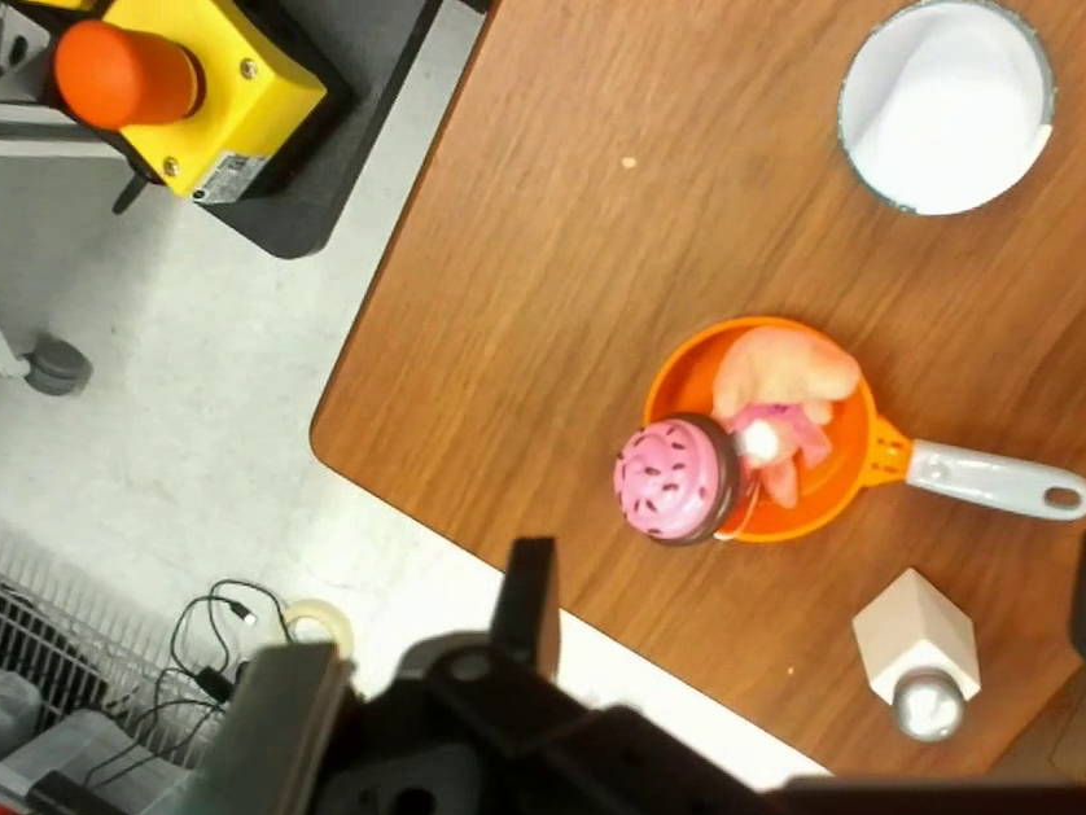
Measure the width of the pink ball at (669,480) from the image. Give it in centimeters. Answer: 4 centimeters, roughly.
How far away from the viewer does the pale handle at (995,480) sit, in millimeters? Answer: I'd say 340 millimeters.
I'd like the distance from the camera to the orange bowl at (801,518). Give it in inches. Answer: Its depth is about 15 inches.
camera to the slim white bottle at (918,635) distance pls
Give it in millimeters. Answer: 350 millimeters, roughly.
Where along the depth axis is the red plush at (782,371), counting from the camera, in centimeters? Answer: The red plush at (782,371) sits about 34 centimeters away.
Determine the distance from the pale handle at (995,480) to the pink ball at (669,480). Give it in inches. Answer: Best guess: 5 inches.
